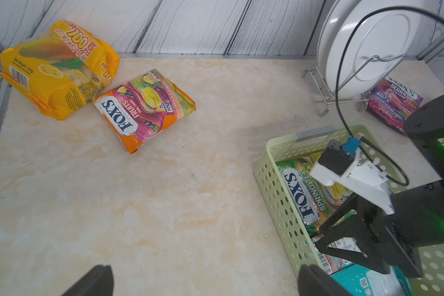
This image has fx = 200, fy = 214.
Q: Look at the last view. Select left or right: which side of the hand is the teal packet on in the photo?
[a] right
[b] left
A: a
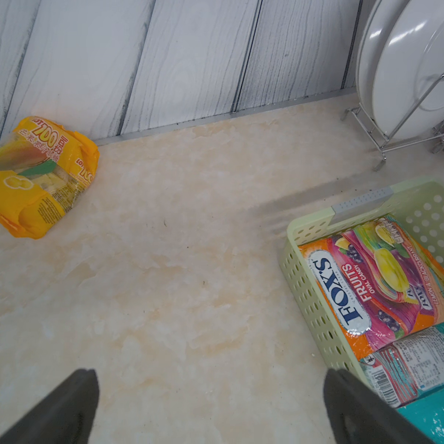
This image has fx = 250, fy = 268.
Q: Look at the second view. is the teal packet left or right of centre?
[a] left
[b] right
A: b
